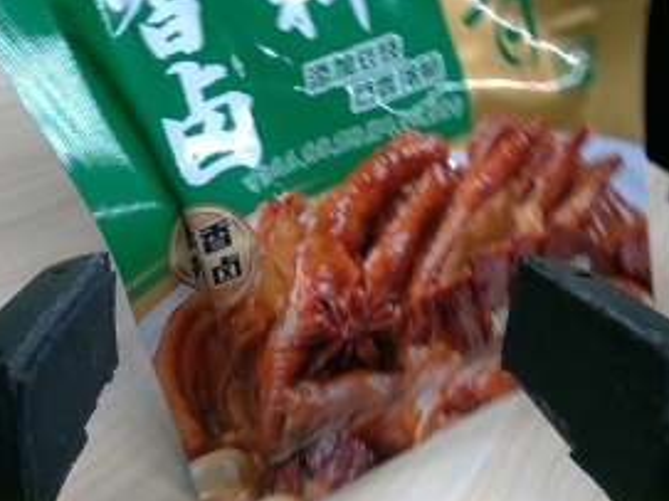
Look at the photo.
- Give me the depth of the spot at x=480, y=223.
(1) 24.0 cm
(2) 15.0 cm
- 2
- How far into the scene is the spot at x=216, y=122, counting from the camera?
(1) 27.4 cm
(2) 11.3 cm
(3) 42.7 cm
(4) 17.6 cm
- 2
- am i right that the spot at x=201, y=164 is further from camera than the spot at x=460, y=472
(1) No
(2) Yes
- 1
